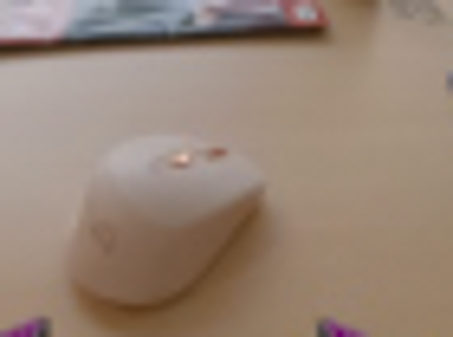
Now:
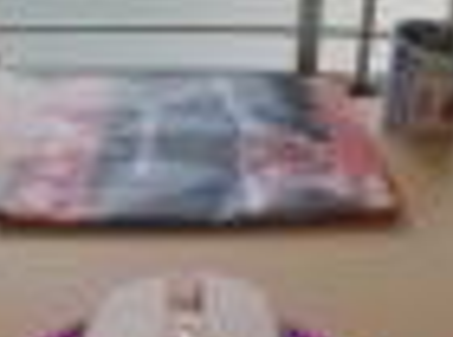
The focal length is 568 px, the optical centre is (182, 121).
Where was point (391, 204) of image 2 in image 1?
[316, 21]
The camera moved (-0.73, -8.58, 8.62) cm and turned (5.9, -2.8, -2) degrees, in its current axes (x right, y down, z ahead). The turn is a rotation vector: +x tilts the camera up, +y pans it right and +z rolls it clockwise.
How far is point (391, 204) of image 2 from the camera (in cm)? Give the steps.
Match in image 1: (316, 21)
Lens distortion: too large to triangulate
Depth by eye ≈ 36.3 cm
